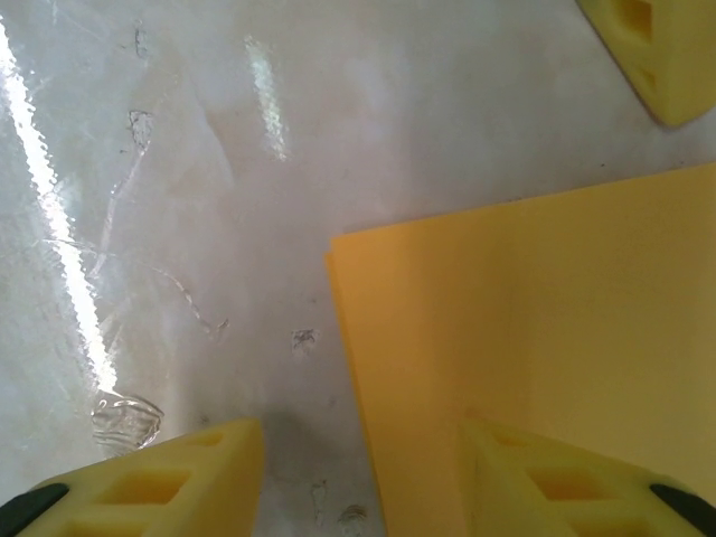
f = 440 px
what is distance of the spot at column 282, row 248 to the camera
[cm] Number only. 9.3
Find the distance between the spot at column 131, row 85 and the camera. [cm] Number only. 8.4
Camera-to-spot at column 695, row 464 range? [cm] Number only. 11.4
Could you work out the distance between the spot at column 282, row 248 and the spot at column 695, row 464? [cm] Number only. 12.0
